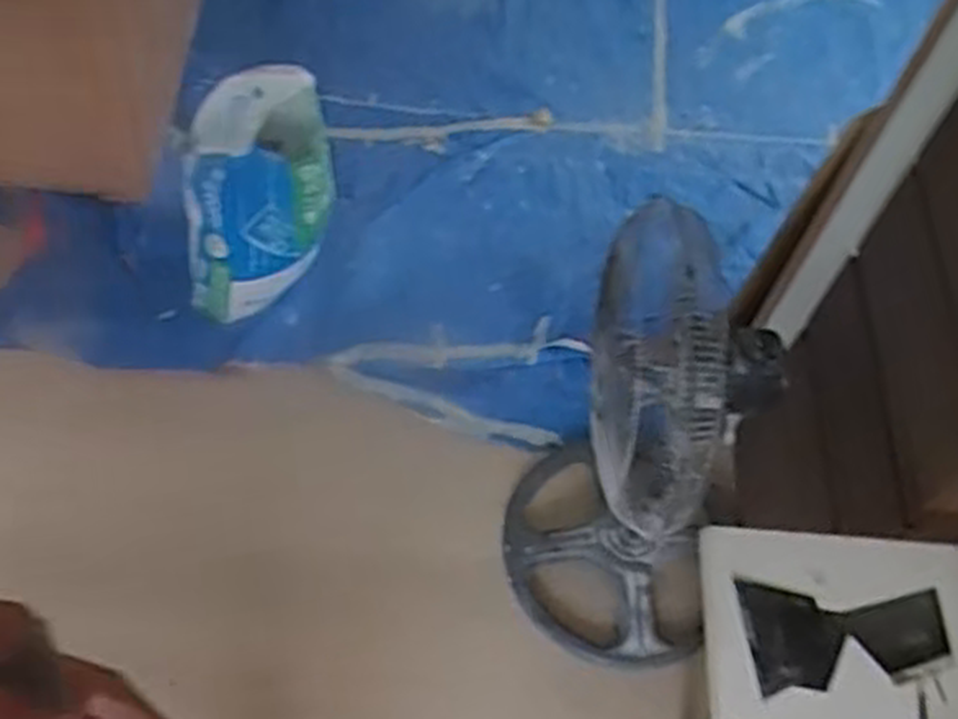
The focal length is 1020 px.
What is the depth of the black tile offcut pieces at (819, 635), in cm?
122.0
